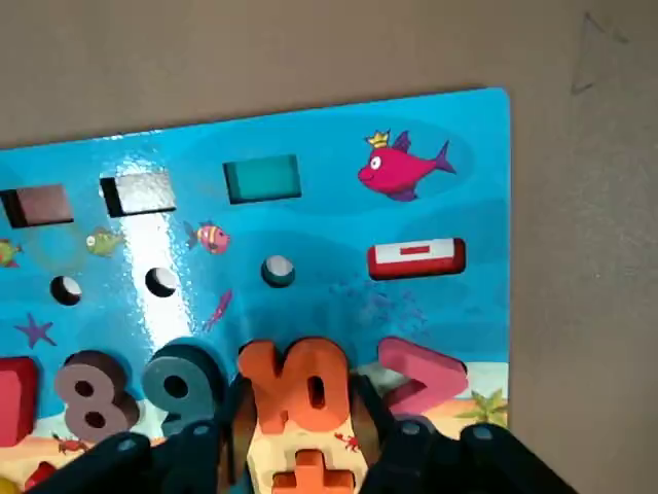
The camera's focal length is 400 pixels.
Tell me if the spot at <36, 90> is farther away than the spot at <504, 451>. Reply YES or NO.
YES
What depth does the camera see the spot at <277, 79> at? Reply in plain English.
Close to 13.1 centimeters.
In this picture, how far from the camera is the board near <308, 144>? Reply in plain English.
Close to 13.3 centimeters.
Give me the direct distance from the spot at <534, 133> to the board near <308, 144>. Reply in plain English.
I get 7.4 centimeters.
